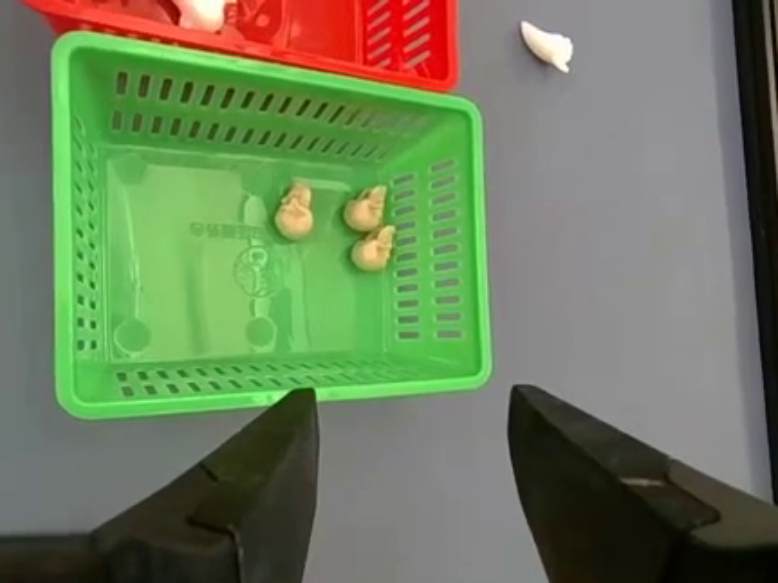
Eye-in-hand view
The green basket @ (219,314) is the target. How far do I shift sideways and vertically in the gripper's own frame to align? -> left: 6.5 centimetres / down: 2.4 centimetres
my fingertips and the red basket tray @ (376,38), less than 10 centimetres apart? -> no
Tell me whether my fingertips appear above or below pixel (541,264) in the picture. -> below
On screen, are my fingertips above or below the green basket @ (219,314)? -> below
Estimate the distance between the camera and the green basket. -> about 23.9 centimetres
